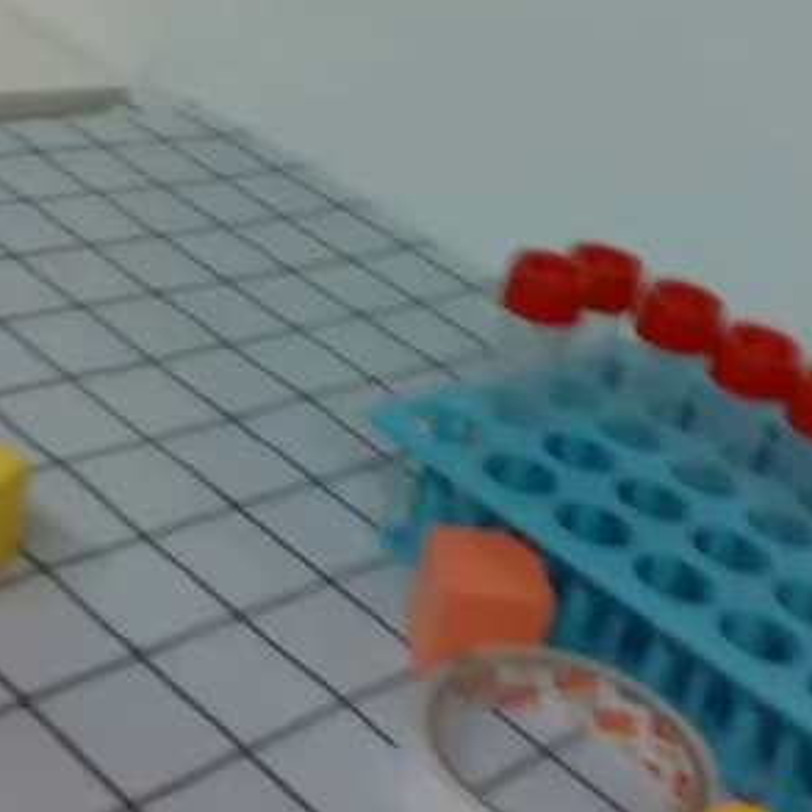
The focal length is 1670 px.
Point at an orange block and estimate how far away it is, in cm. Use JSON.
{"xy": [483, 588], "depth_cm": 41.8}
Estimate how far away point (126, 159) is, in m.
0.703
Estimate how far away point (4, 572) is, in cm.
43.3
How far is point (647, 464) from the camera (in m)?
0.467
